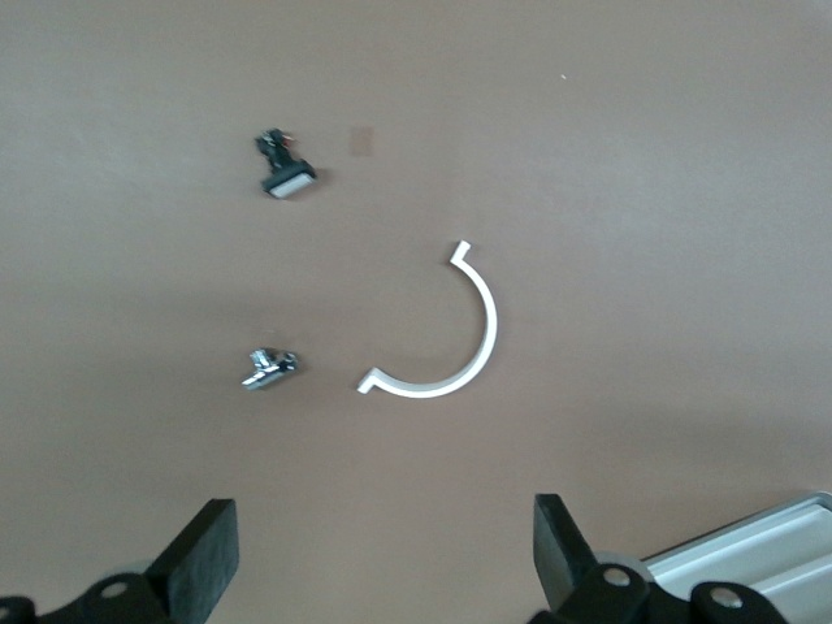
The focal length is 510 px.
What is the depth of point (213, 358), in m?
0.561
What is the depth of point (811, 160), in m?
0.519
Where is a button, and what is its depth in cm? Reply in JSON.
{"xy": [269, 369], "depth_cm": 54.7}
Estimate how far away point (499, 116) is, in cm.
51.8
